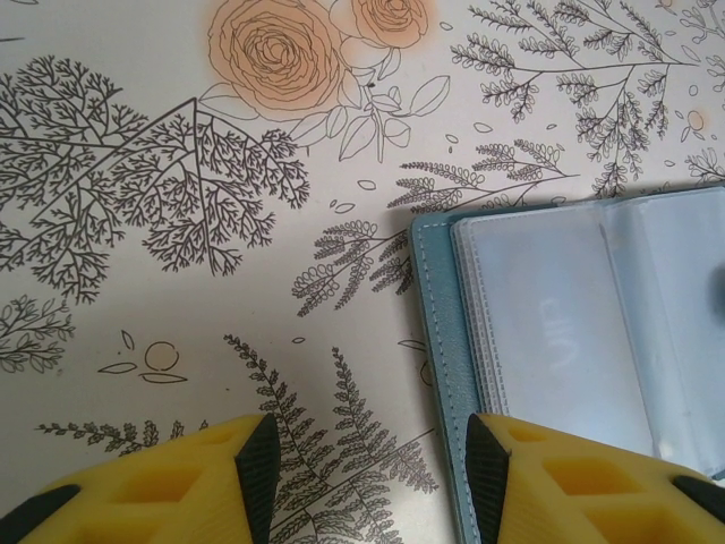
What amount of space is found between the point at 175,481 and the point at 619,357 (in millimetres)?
131

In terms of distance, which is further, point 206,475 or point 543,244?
point 543,244

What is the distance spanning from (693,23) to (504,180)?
0.439 feet

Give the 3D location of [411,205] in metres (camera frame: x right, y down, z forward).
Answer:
(0.014, -0.020, 0.135)

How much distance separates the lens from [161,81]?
11.6cm

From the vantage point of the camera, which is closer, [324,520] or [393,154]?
[324,520]

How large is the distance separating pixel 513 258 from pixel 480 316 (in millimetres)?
21

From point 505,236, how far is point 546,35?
8.9 centimetres

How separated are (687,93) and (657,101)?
0.063 ft

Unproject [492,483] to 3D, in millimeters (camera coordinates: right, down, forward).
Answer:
(23, 38, 79)

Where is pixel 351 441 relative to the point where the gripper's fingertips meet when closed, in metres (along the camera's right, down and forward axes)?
(-0.006, 0.011, 0.025)

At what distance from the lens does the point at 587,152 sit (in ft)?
0.529

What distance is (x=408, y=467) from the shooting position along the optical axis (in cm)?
12.3

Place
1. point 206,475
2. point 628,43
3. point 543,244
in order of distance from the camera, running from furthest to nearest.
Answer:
1. point 628,43
2. point 543,244
3. point 206,475

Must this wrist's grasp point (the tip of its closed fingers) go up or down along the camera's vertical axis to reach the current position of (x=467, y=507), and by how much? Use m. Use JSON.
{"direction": "down", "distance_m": 0.030}

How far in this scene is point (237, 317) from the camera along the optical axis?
0.114 m

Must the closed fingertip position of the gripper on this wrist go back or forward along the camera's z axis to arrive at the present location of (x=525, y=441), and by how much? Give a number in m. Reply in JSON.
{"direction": "back", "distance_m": 0.019}

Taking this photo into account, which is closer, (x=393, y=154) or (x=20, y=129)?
(x=20, y=129)

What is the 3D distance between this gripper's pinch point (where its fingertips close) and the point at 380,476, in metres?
0.034

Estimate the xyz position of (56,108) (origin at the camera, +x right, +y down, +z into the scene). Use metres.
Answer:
(-0.076, -0.040, 0.107)

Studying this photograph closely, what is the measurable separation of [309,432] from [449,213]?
72mm

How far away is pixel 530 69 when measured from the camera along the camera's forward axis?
158mm

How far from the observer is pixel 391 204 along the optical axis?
0.434 ft

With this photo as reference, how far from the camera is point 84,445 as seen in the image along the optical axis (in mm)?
99

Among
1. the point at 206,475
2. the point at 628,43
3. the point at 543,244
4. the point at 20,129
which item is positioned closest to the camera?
the point at 206,475

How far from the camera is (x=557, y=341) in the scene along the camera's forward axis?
0.131 meters

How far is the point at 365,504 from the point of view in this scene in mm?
117
